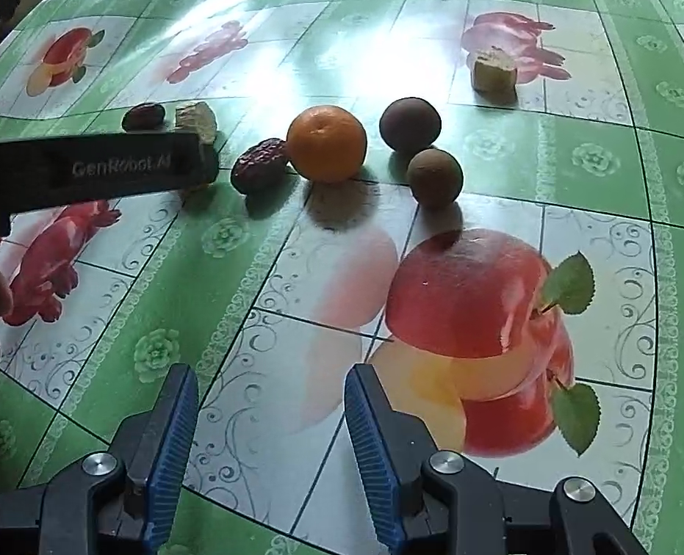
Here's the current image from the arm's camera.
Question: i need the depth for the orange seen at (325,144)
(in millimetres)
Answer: 172

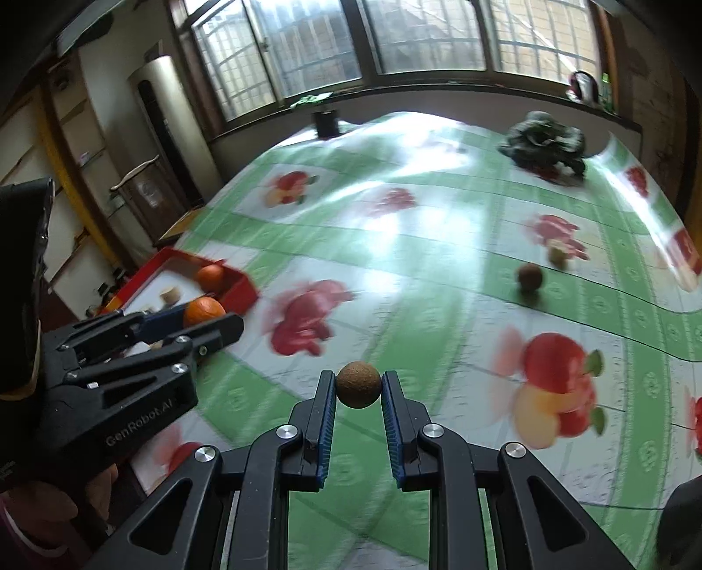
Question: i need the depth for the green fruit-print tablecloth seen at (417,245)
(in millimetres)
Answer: 263

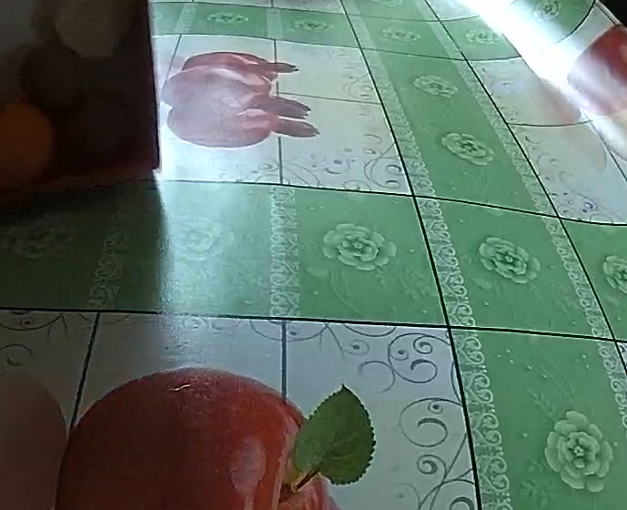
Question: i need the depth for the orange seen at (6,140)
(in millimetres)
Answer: 152

